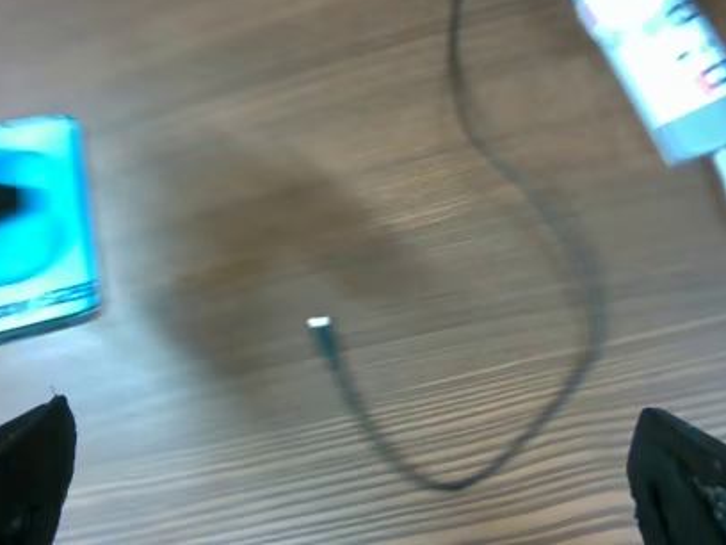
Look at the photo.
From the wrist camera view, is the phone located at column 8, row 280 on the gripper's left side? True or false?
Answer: true
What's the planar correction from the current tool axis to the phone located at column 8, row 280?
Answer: 154 mm to the left, then 58 mm down
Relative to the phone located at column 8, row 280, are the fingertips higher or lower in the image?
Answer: lower
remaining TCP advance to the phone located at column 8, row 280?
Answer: around 148 mm
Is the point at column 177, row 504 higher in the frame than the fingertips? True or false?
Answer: false
